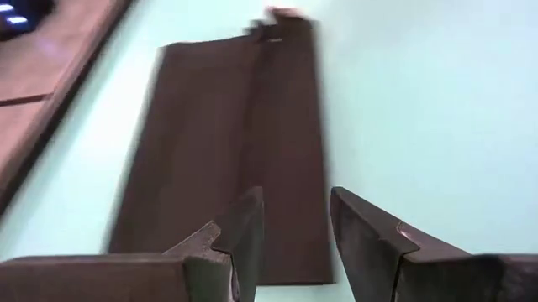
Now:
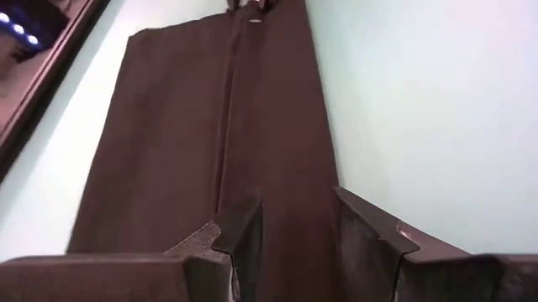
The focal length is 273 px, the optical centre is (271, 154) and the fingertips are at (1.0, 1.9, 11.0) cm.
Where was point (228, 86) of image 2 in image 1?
[249, 99]
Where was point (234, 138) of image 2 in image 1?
[249, 145]
